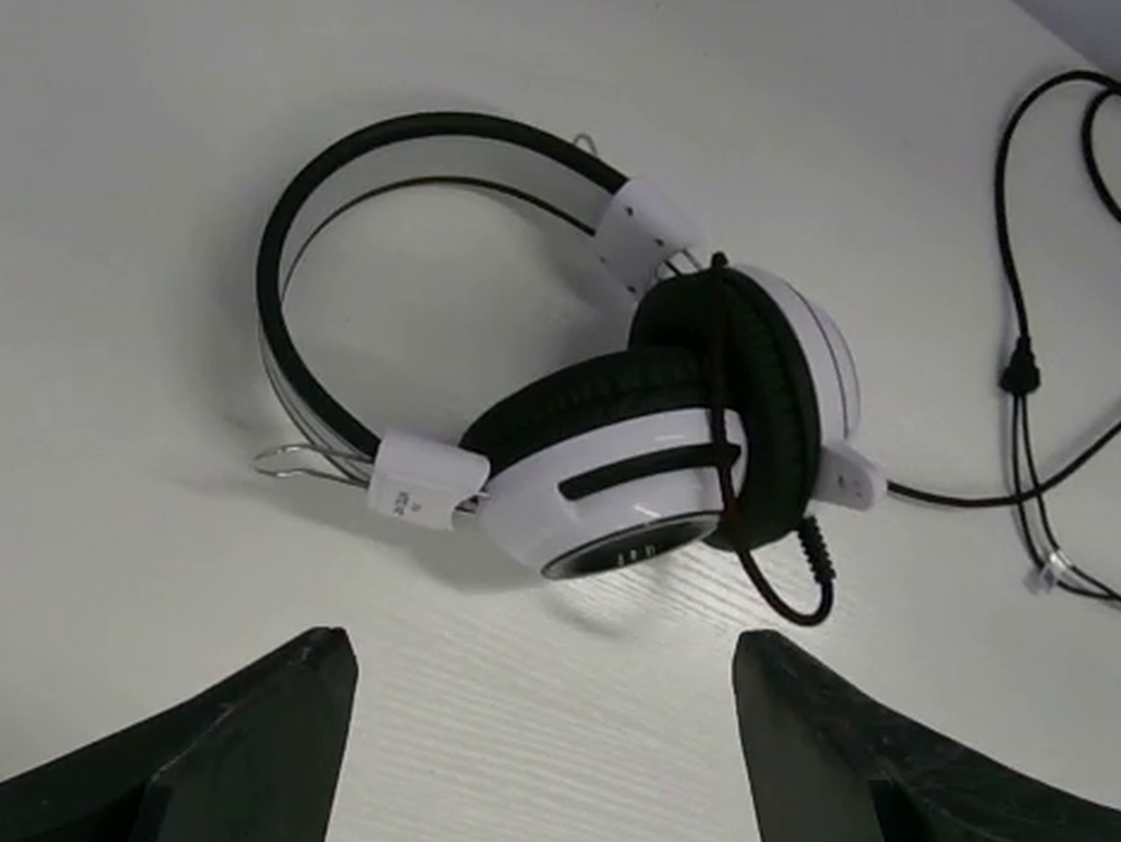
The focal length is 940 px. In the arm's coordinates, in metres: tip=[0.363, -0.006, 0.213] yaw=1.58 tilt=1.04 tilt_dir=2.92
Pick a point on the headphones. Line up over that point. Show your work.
Headphones: pixel (641, 448)
Going straight down, the gripper lands at: (361, 648)
Offset right in the picture ~ 0.070 m
Offset up in the picture ~ 0.059 m
Picture right, in the arm's axes = (cos(yaw), sin(yaw)) = (cos(1.58), sin(1.58)) = (-0.009, 1.000)
Picture up, in the arm's axes = (-sin(yaw), cos(yaw)) = (-1.000, -0.009)
Move = offset right * picture right + offset up * picture up = 0.070 * (-0.009, 1.000) + 0.059 * (-1.000, -0.009) = (-0.060, 0.069) m
Target = tip + move = (0.363, -0.006) + (-0.060, 0.069) = (0.303, 0.063) m
Length of the move = sqrt((-0.060)**2 + 0.069**2) = 0.091 m
Lined up before moving (within 0.02 m)? 0.091 >= 0.02, so no
